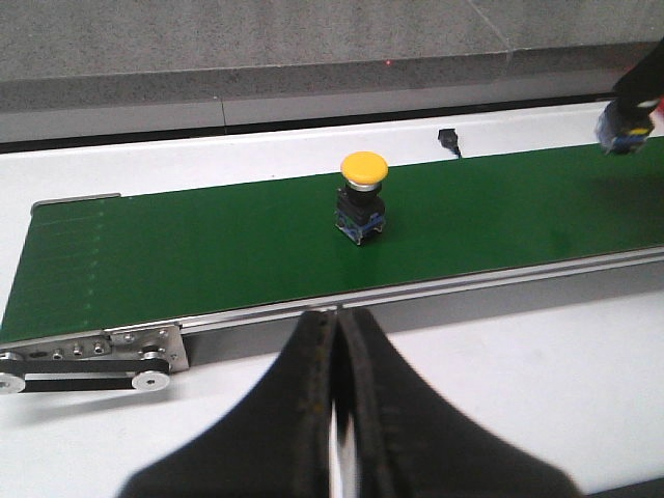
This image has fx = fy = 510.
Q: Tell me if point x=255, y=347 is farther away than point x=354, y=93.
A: No.
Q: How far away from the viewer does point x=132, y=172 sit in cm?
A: 60.4 cm.
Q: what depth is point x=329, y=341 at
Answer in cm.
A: 10.2 cm.
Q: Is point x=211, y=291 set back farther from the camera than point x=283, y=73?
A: No.
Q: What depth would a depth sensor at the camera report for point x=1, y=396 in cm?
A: 40.7 cm.
